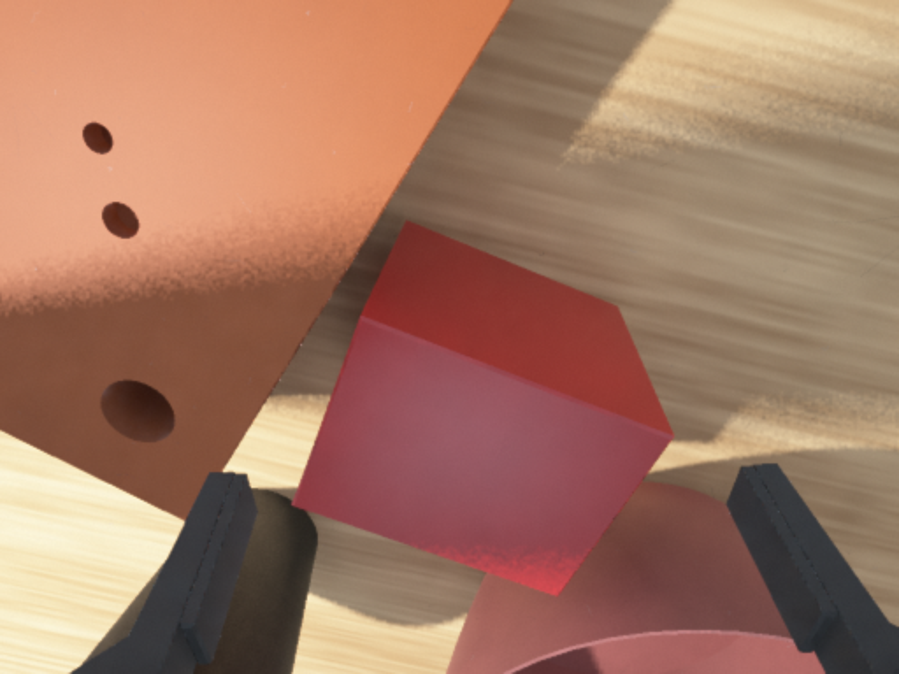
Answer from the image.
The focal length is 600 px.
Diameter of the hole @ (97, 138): 0.6 centimetres
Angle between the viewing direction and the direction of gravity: 28 deg
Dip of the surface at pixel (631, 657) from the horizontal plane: 0 deg
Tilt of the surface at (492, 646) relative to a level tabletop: 81 deg
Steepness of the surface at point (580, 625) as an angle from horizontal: 84 deg
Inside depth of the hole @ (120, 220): 0.6 centimetres
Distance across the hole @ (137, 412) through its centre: 2.0 centimetres
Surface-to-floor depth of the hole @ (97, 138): 0.7 centimetres
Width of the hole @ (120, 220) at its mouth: 0.8 centimetres
